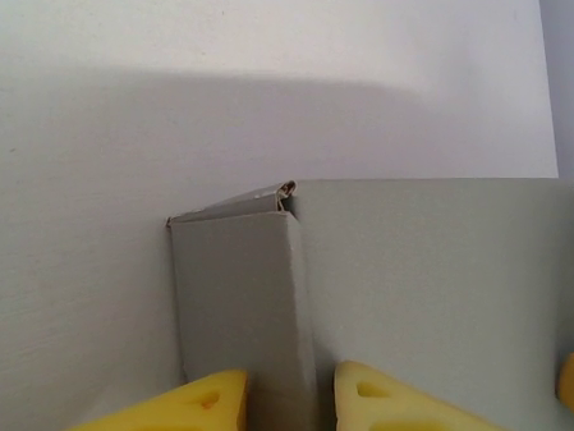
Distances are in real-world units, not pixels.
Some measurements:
dist the spot at 32,53 to the spot at 224,270: 6 cm
nearer item, the spot at 318,70 vs the spot at 187,282: the spot at 187,282
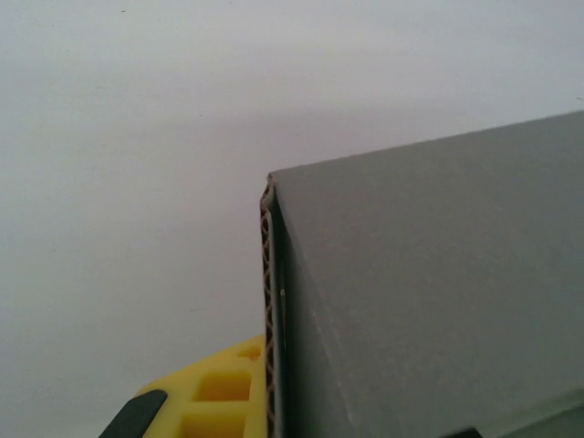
dist the spot at 415,20 to the spot at 185,397: 35 cm
nearer item, the spot at 324,69 vs the spot at 185,397: the spot at 185,397
